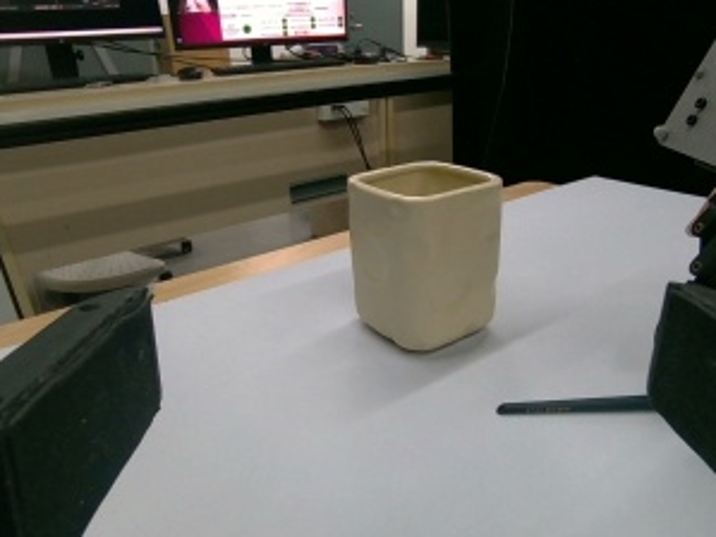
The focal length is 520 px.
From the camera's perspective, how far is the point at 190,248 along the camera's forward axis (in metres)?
2.215

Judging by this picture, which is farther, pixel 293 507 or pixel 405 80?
pixel 405 80

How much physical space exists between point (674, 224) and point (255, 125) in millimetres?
1192

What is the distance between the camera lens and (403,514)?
229 mm

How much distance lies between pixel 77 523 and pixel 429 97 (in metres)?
1.856

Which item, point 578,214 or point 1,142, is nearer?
point 578,214

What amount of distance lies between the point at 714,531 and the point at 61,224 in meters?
1.436

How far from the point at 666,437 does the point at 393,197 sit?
0.190 m

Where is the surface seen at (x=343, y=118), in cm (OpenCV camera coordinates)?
(-4.6, -46.8, 162.8)

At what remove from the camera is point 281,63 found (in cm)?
179.3

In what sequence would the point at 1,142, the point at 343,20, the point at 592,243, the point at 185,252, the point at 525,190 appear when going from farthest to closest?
the point at 185,252 → the point at 343,20 → the point at 1,142 → the point at 525,190 → the point at 592,243

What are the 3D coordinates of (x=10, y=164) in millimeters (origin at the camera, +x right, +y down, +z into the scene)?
(-818, -245, 1200)

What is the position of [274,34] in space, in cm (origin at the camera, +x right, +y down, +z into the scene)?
(-28.7, -79.6, 176.5)

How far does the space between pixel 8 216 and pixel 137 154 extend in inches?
13.38

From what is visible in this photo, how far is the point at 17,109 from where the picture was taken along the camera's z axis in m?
1.156

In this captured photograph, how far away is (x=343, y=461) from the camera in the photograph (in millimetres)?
260

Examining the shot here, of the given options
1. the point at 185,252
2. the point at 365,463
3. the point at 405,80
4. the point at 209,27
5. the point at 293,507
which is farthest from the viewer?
the point at 185,252

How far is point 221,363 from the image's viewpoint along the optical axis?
348mm

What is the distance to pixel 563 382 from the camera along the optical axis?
1.020ft

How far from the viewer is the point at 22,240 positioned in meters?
1.271

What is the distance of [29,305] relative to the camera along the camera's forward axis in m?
1.317

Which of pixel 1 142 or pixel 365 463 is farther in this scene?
pixel 1 142

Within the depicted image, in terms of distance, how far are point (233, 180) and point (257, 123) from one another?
7.08 inches
